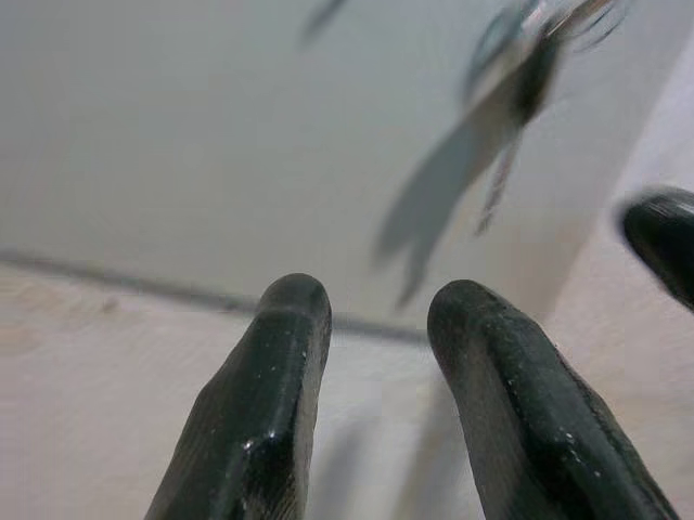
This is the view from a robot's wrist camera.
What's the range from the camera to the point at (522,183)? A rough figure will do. 18cm
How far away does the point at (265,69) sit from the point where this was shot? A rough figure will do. 15cm
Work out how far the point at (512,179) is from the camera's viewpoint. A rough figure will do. 18cm
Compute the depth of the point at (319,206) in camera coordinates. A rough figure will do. 18cm
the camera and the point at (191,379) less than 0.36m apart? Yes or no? yes
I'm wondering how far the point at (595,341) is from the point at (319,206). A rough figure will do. 16cm
